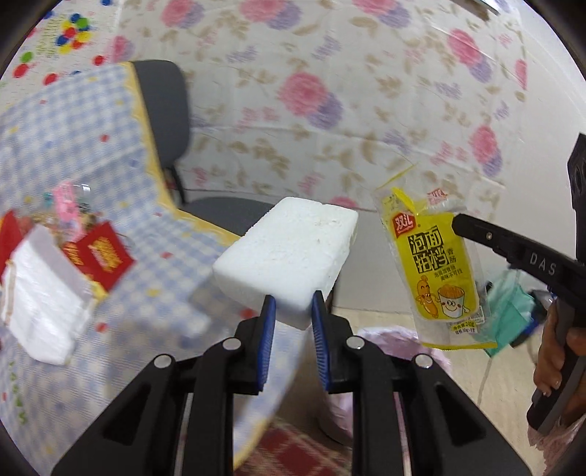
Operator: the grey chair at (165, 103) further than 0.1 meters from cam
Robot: yes
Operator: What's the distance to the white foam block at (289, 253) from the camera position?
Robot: 0.137 meters
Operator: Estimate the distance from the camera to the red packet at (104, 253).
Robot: 0.218 meters
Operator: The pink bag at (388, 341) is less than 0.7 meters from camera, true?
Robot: yes
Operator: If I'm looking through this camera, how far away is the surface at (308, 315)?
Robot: 0.112 meters
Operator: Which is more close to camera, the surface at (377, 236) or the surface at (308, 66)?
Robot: the surface at (308, 66)
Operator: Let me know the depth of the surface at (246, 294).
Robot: 0.127 meters
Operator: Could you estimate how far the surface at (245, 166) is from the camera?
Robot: 0.551 meters
